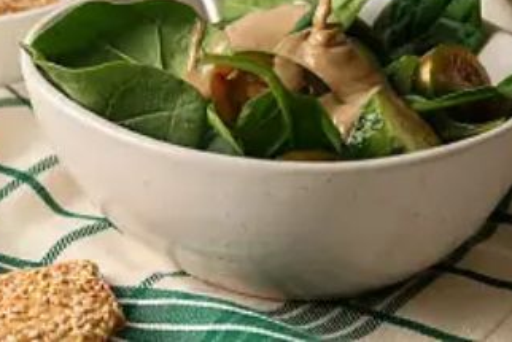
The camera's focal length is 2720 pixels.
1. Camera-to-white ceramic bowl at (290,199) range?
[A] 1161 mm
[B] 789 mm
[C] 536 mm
B
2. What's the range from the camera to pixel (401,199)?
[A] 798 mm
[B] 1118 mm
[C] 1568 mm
A
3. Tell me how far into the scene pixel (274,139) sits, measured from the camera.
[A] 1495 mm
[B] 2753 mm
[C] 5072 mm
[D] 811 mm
D
